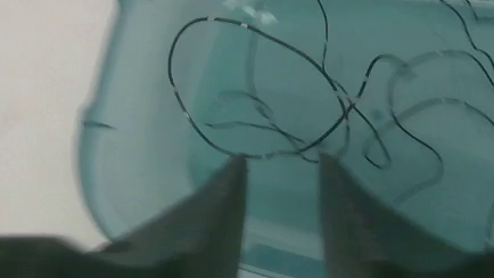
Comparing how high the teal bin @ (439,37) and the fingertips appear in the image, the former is higher.
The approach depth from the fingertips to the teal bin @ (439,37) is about 17.3 cm.
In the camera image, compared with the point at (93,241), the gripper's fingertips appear higher.
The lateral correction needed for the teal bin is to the right.
